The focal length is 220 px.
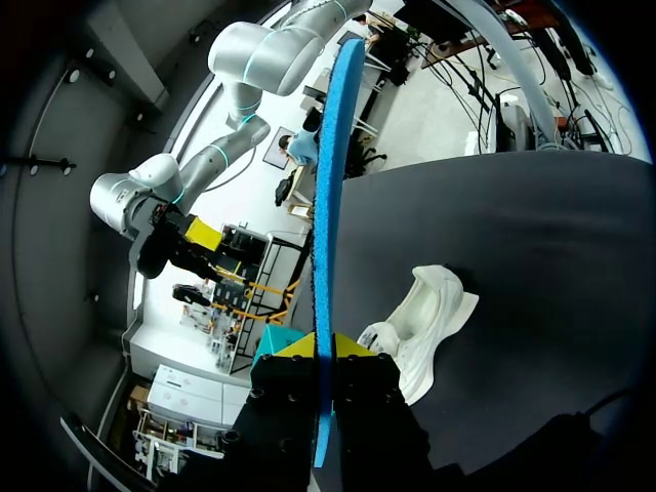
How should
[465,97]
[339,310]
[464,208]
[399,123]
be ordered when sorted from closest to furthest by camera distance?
[464,208] < [339,310] < [465,97] < [399,123]

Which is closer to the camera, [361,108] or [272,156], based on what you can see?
[272,156]

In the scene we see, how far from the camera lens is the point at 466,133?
1281 millimetres

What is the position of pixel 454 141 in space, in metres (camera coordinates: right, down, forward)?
(1.067, -0.911, 1.401)

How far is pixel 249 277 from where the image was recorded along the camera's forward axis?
2.78 metres

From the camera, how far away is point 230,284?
2.72 m

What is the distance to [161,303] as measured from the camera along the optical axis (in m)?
2.78

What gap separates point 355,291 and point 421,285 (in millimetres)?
315

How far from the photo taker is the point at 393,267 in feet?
1.67

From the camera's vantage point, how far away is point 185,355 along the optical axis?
274.1cm

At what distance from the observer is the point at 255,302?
336.5cm

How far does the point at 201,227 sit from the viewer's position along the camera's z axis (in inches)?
8.33

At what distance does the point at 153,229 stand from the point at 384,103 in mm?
3727

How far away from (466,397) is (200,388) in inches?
136.32

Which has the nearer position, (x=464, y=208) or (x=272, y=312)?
(x=464, y=208)

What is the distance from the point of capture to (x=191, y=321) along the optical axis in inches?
118.72

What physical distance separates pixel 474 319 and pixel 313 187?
2.68m

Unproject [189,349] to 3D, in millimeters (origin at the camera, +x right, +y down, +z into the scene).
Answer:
(-2376, 1692, 2929)

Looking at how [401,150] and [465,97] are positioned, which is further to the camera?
[401,150]

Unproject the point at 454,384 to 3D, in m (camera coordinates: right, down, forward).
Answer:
(0.207, 0.216, 0.255)

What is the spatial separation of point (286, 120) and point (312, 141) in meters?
1.25

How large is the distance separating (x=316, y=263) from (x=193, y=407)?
129.83 inches

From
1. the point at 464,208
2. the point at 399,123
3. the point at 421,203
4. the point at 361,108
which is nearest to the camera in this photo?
the point at 464,208
